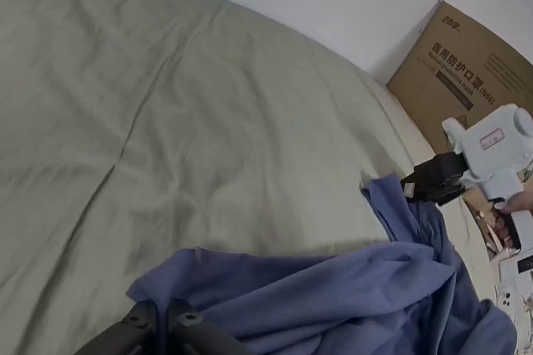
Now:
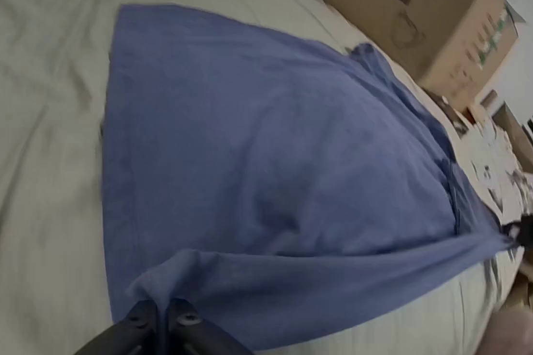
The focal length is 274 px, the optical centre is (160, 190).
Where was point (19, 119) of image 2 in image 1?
[77, 174]
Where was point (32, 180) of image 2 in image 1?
[81, 270]
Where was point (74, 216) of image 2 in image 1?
hidden
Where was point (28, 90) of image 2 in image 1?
[93, 135]
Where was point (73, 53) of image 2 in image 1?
[152, 101]
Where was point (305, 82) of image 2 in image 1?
[378, 193]
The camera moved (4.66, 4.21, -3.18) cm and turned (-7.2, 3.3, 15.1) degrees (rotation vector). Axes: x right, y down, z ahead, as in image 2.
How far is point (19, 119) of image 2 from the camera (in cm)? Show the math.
In image 1: (77, 174)
Lens distortion: too large to triangulate
Estimated depth: about 19.9 cm
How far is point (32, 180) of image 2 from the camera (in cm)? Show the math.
In image 1: (81, 270)
Lens distortion: too large to triangulate
Estimated depth: about 17.1 cm
